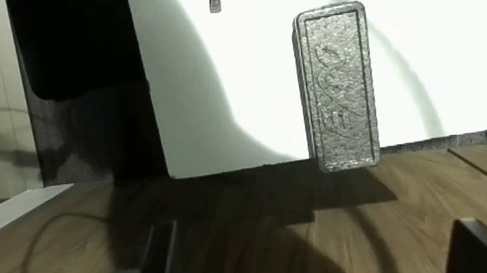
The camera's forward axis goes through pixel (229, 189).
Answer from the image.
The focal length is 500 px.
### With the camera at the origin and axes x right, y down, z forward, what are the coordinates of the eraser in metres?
(0.093, -0.080, 0.407)

